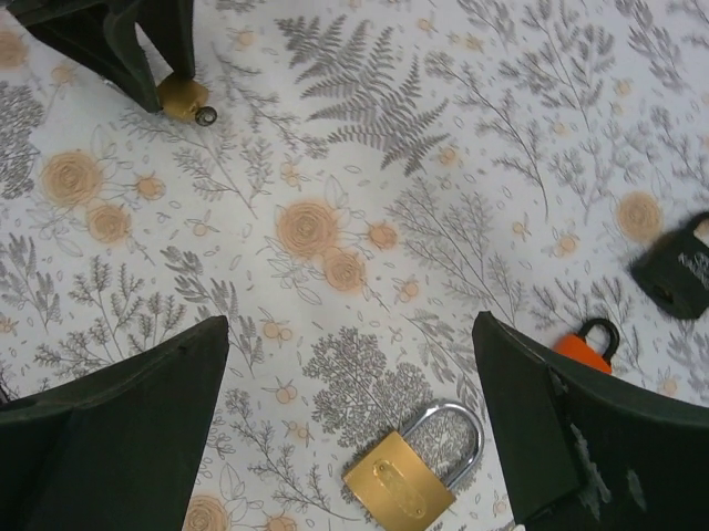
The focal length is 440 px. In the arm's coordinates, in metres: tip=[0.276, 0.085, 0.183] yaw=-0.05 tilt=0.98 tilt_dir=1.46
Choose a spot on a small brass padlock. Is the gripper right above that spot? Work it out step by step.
Small brass padlock: pixel (392, 481)
Spot straight below the gripper: (329, 320)
Gap right in the image ≈ 0.045 m
Gap up in the image ≈ -0.110 m
Image right, in the arm's axes = (cos(yaw), sin(yaw)) = (cos(-0.05), sin(-0.05)) = (0.999, -0.050)
Image up, in the arm's axes = (-sin(yaw), cos(yaw)) = (0.050, 0.999)
Move = gap right × image right + gap up × image up = 0.045 × (0.999, -0.050) + (-0.110) × (0.050, 0.999) = (0.039, -0.112) m
New position = tip + move = (0.276, 0.085) + (0.039, -0.112) = (0.315, -0.027) m
Length of the move = √(0.039² + (-0.112)²) = 0.119 m
Lined up (within 0.02 m)? 0.119 ≥ 0.02, so no
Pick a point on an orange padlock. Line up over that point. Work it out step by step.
Orange padlock: pixel (572, 345)
Spot straight below the gripper: (329, 320)
Gap right in the image ≈ 0.177 m
Gap up in the image ≈ -0.017 m
Image right, in the arm's axes = (cos(yaw), sin(yaw)) = (cos(-0.05), sin(-0.05)) = (0.999, -0.050)
Image up, in the arm's axes = (-sin(yaw), cos(yaw)) = (0.050, 0.999)
Move = gap right × image right + gap up × image up = 0.177 × (0.999, -0.050) + (-0.017) × (0.050, 0.999) = (0.176, -0.026) m
New position = tip + move = (0.276, 0.085) + (0.176, -0.026) = (0.452, 0.059) m
Length of the move = √(0.176² + (-0.026)²) = 0.178 m
Lined up already (within 0.02 m)? 0.178 ≥ 0.02, so no
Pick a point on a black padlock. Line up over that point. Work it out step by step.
Black padlock: pixel (670, 273)
Spot straight below the gripper: (329, 320)
Gap right in the image ≈ 0.251 m
Gap up in the image ≈ 0.037 m
Image right, in the arm's axes = (cos(yaw), sin(yaw)) = (cos(-0.05), sin(-0.05)) = (0.999, -0.050)
Image up, in the arm's axes = (-sin(yaw), cos(yaw)) = (0.050, 0.999)
Move = gap right × image right + gap up × image up = 0.251 × (0.999, -0.050) + 0.037 × (0.050, 0.999) = (0.253, 0.024) m
New position = tip + move = (0.276, 0.085) + (0.253, 0.024) = (0.529, 0.109) m
Length of the move = √(0.253² + 0.024²) = 0.254 m
Lined up already (within 0.02 m)? 0.254 ≥ 0.02, so no
